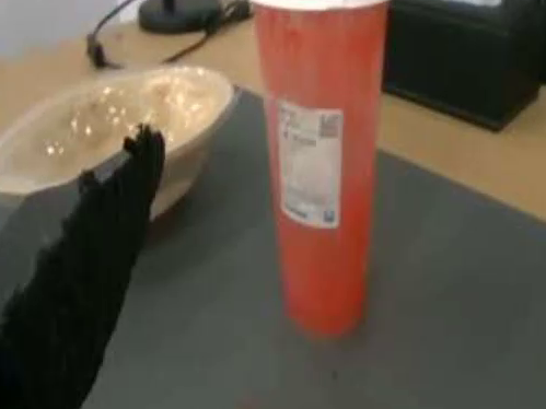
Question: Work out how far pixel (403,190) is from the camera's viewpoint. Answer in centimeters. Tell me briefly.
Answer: Looking through the camera, pixel (403,190) is about 51.2 centimetres away.

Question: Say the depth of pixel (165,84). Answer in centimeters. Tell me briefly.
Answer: Seen from the camera, pixel (165,84) lies at a depth of 54.2 centimetres.

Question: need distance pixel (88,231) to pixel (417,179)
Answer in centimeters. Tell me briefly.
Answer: The distance from pixel (88,231) to pixel (417,179) is 46.5 centimetres.

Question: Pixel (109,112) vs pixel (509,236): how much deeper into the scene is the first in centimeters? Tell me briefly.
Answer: Along the optical axis, pixel (109,112) is offset behind pixel (509,236) by 8.0 centimetres.

